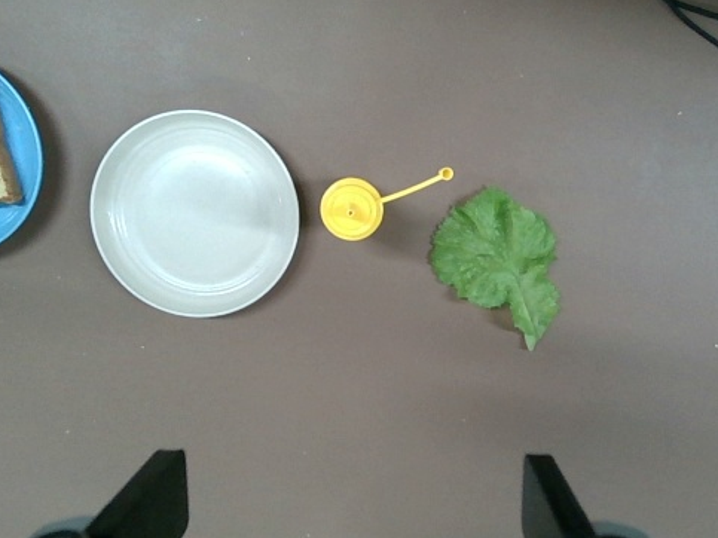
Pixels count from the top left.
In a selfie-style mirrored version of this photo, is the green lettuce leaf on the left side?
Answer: yes
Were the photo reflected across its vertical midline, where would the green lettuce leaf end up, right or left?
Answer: left
